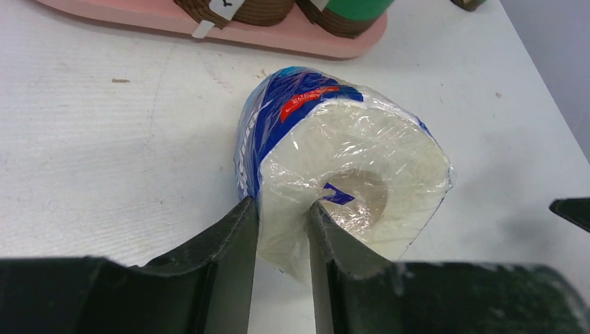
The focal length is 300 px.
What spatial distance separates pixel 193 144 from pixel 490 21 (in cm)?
60.6

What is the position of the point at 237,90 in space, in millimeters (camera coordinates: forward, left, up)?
(278, 51, 75)

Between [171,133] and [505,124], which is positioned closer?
[171,133]

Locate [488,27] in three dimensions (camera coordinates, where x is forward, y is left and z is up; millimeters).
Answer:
(546, -359, 263)

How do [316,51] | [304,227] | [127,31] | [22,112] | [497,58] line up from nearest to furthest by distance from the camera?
[304,227], [22,112], [127,31], [316,51], [497,58]

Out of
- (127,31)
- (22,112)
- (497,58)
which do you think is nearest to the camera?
(22,112)

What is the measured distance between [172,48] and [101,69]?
0.200 ft

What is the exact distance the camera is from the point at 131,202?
211mm

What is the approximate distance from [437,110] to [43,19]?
0.419 meters

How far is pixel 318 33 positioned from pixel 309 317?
266 millimetres

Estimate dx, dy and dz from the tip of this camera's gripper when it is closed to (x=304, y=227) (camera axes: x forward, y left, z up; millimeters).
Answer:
(6, -11, -13)

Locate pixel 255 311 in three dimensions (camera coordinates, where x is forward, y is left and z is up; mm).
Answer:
(221, 28, -104)

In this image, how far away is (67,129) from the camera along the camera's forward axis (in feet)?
0.685

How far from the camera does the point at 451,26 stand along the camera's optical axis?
1.606 ft

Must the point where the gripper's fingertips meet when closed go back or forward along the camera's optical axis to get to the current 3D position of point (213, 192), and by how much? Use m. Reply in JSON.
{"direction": "forward", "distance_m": 0.088}

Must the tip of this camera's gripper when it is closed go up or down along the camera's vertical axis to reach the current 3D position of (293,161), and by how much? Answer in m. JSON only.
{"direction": "up", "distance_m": 0.021}

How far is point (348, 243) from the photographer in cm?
8.9

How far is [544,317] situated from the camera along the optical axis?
0.030m

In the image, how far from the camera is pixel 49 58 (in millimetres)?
219

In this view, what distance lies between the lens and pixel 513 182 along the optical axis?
0.414 m

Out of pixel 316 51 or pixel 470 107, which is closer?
pixel 316 51

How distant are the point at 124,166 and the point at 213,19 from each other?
138 mm

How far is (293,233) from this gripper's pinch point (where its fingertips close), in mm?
17

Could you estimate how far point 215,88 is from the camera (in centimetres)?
26.9

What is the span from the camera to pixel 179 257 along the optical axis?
0.076 m

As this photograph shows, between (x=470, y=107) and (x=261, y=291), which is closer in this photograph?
(x=261, y=291)
